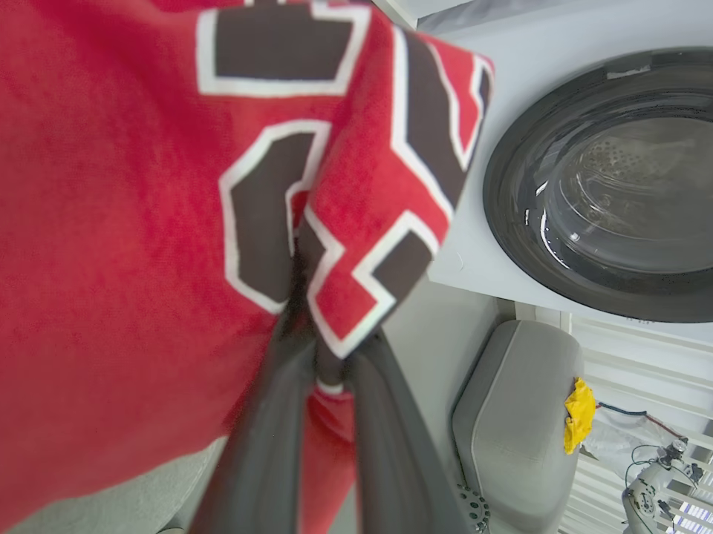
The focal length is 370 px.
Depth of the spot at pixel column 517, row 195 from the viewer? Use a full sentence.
The spot at pixel column 517, row 195 is at a depth of 61.0cm.
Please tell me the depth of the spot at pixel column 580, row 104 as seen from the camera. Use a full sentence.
Seen from the camera, the spot at pixel column 580, row 104 lies at a depth of 50.5cm.
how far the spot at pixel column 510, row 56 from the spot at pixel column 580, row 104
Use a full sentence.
The spot at pixel column 510, row 56 and the spot at pixel column 580, row 104 are 11.3cm apart.
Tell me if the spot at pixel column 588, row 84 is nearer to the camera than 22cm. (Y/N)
N
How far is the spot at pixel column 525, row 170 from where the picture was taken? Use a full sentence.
Seen from the camera, the spot at pixel column 525, row 170 lies at a depth of 58.3cm.
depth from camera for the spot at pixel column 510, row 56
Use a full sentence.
Along the camera's viewing axis, the spot at pixel column 510, row 56 is 51.1cm out.
